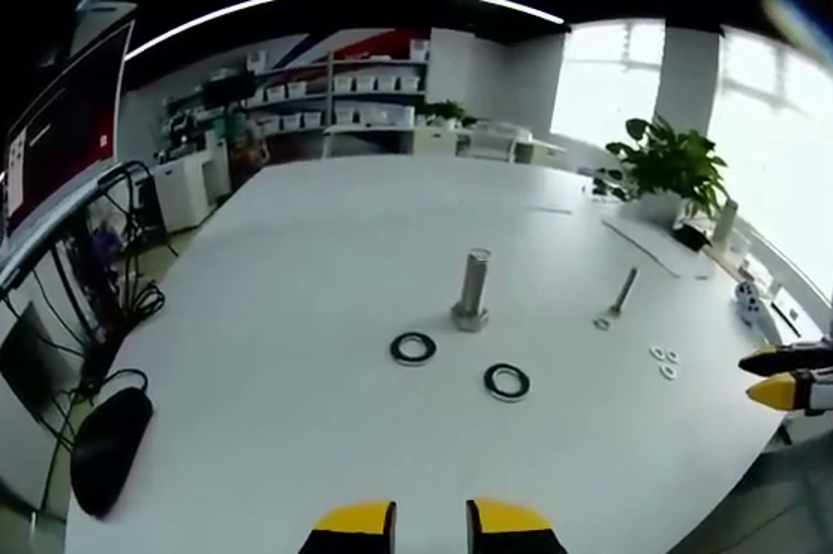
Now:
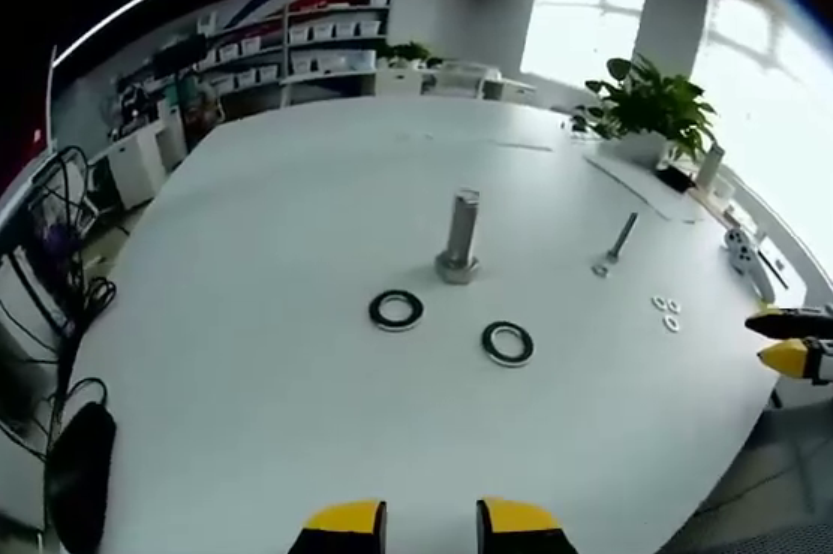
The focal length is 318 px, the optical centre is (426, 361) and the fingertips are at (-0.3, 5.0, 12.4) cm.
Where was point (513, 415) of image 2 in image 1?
[508, 442]
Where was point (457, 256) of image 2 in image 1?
[469, 307]
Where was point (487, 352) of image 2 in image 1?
[489, 389]
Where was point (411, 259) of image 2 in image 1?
[429, 308]
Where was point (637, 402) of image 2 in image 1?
[627, 439]
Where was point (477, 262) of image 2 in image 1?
[486, 312]
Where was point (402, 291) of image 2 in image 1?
[419, 333]
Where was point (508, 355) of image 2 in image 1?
[507, 392]
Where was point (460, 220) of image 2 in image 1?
[472, 275]
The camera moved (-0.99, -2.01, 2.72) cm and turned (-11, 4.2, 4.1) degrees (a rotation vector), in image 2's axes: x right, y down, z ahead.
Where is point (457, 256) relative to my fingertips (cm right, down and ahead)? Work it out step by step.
Match in image 1: (469, 307)
Lens distortion: too large to triangulate
Depth ≈ 21.8 cm
Right of the camera ≈ 2.3 cm
Down from the camera ≈ -7.5 cm
From the fingertips = (right, down, depth) - fingertips = (2.3, -7.5, 21.8) - (-0.3, 5.0, 12.4) = (2.6, -12.5, 9.4) cm
Is that point where the fingertips would close? no
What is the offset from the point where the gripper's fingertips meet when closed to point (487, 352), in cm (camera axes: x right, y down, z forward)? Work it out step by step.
Match in image 1: (489, 389)
Lens distortion: small
Without the rotation = (489, 389) rotated by (11, -4.2, -4.1) degrees = (465, 324)
Disparity in y = 324 - 352 = -28 px
Pixels from centre = 324 - 361 = -37 px
Depth = (focal length · move down - pixels from centre · move ahead) / disparity = (318 · (-2.01) - (-37) · 2.72) / (-28) = (-639.18 - (-100.64)) / (-28) = -538.54 / (-28) = 19.2 cm
Right of the camera = (x - centre x) · depth / focal length = (487 - 426) · 19.2 / 318 = 3.7 cm
Down from the camera = (y - centre y) · depth / focal length = (352 - 361) · 19.2 / 318 = -0.5 cm
From the fingertips = (right, down, depth) - fingertips = (3.7, -0.5, 19.2) - (-0.3, 5.0, 12.4) = (4.0, -5.5, 6.8) cm
Is that point where the fingertips would close? no
